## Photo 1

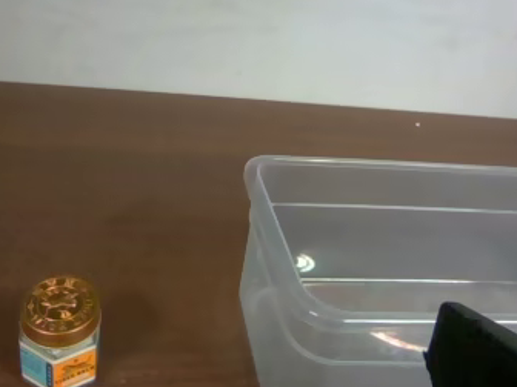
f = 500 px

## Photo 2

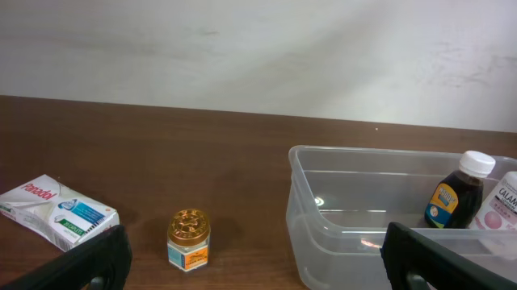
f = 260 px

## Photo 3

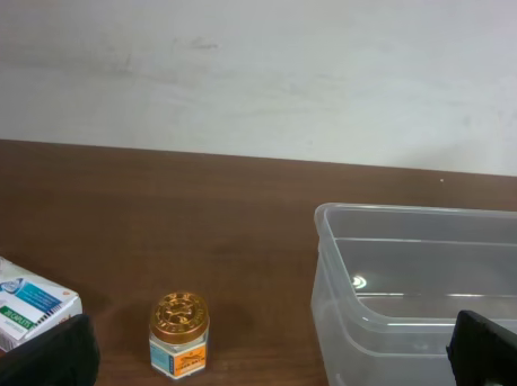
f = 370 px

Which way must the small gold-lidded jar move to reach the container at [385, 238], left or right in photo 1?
right
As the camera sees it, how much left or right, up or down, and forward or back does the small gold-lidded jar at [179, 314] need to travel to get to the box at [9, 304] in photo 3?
0.125 m to the left; 0.003 m up; 0.010 m forward
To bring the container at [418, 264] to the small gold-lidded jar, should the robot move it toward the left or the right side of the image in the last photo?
left
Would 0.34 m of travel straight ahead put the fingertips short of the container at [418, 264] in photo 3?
nope
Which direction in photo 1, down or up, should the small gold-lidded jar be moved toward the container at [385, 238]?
up
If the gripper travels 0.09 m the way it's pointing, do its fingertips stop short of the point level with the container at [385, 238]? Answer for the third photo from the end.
yep
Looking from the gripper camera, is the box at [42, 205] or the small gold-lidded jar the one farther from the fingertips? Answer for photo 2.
the box
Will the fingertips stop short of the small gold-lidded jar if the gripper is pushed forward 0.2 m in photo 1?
nope
